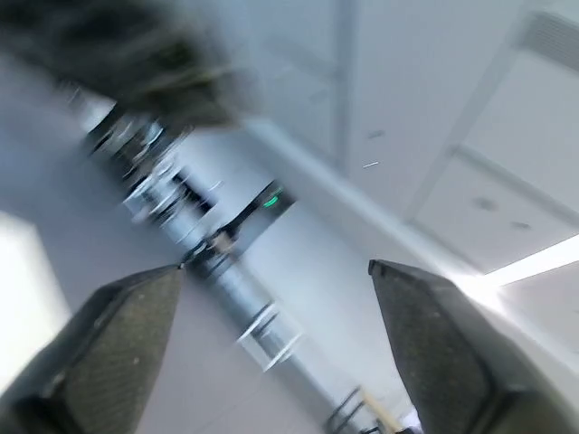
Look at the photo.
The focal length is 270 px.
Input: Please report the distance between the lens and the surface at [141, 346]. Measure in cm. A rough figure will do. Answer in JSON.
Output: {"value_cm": 7}
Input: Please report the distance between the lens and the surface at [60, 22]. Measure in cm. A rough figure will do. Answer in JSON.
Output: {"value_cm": 13}
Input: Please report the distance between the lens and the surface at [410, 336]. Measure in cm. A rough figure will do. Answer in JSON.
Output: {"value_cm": 8}
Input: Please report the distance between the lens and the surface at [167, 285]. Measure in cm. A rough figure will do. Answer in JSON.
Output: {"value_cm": 9}
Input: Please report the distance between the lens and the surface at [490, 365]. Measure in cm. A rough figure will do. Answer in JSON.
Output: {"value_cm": 5}
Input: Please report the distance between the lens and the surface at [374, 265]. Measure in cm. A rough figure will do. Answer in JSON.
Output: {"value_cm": 10}
